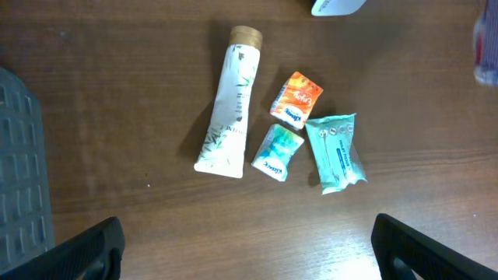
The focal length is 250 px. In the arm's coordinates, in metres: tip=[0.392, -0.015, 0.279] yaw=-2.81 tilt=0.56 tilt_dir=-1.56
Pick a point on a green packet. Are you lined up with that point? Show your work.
Green packet: pixel (331, 129)
Where the gripper would land: (210, 177)
Error right in the picture ~ 0.178 m
Error up in the picture ~ 0.074 m
Picture right, in the arm's axes = (cos(yaw), sin(yaw)) = (cos(-2.81), sin(-2.81)) = (-0.946, -0.326)
Picture up, in the arm's axes = (-sin(yaw), cos(yaw)) = (0.326, -0.946)
Move = error right * picture right + error up * picture up = 0.178 * (-0.946, -0.326) + 0.074 * (0.326, -0.946) = (-0.144, -0.128) m
New position = tip + move = (0.392, -0.015) + (-0.144, -0.128) = (0.248, -0.143) m
Distance to move = sqrt((-0.144)**2 + (-0.128)**2) = 0.193 m
Lined up (within 0.02 m)? 0.193 >= 0.02, so no
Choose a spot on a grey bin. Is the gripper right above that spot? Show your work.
Grey bin: pixel (26, 229)
Where the gripper would land: (210, 177)
Error right in the picture ~ -0.194 m
Error up in the picture ~ -0.051 m
Picture right, in the arm's axes = (cos(yaw), sin(yaw)) = (cos(-2.81), sin(-2.81)) = (-0.946, -0.326)
Picture up, in the arm's axes = (-sin(yaw), cos(yaw)) = (0.326, -0.946)
Move = error right * picture right + error up * picture up = -0.194 * (-0.946, -0.326) + (-0.051) * (0.326, -0.946) = (0.167, 0.111) m
New position = tip + move = (0.392, -0.015) + (0.167, 0.111) = (0.559, 0.096) m
Distance to move = sqrt(0.167**2 + 0.111**2) = 0.201 m
Lined up (within 0.02 m)? 0.201 >= 0.02, so no
